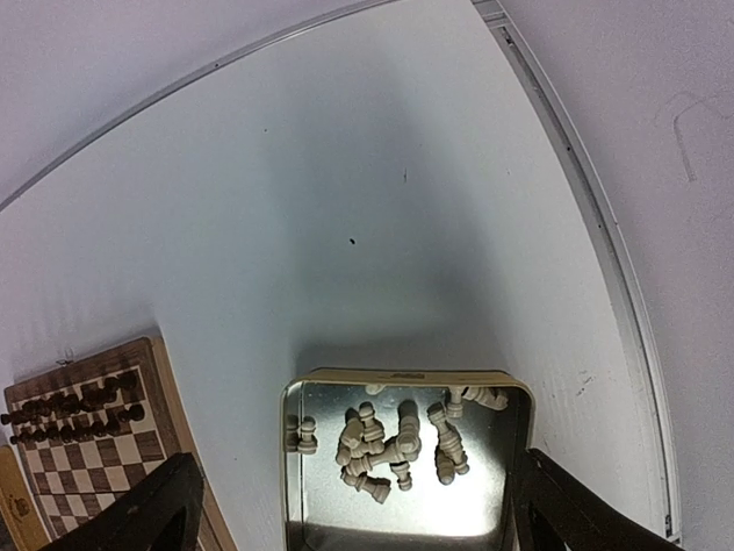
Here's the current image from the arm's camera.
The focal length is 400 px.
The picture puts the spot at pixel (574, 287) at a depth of 31 cm.
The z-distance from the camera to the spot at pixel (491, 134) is 33 cm.
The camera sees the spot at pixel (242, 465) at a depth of 33 cm.
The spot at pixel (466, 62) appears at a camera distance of 34 cm.
